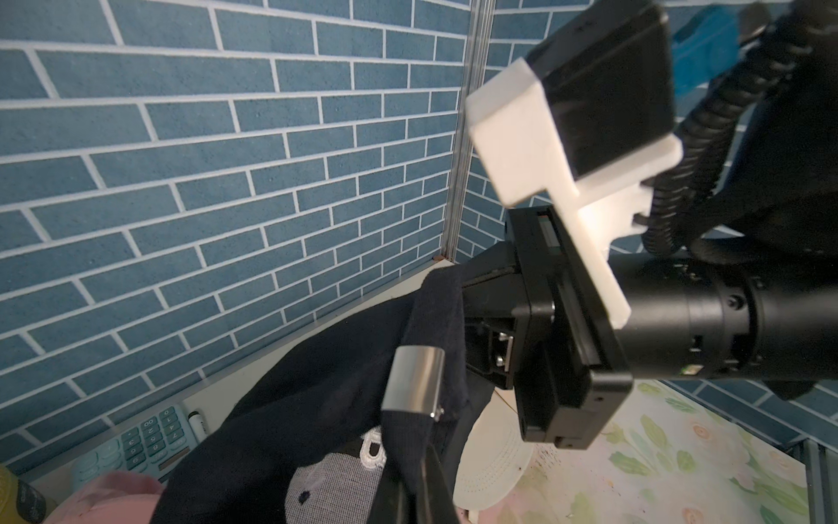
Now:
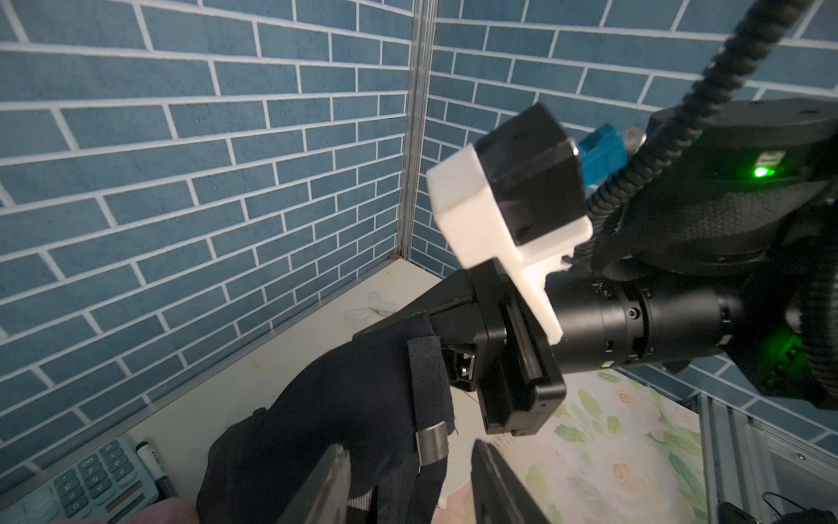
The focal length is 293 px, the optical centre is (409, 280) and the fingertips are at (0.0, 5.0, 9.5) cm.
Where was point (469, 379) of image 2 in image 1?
[505, 370]
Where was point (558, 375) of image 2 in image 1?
[622, 362]
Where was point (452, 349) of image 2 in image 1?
[486, 327]
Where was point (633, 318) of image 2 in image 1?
[733, 309]
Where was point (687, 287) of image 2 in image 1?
[822, 280]
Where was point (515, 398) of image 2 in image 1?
[562, 392]
